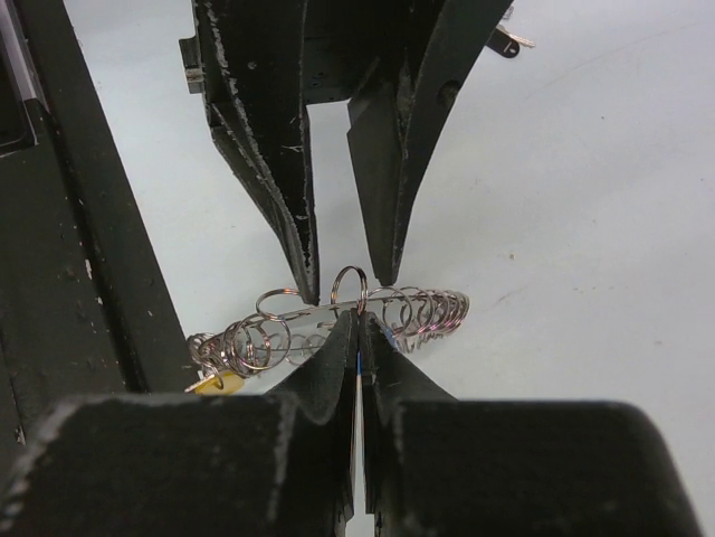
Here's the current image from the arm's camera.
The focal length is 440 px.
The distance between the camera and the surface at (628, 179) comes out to 38.9 cm.
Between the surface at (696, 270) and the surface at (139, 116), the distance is 47.7 cm.
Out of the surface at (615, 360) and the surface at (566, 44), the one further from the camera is the surface at (566, 44).
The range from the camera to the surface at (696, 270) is 36.6 cm.
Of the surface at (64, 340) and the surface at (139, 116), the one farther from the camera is the surface at (139, 116).
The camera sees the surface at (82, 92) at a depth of 34.8 cm.
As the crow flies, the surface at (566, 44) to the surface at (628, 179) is 15.7 cm.
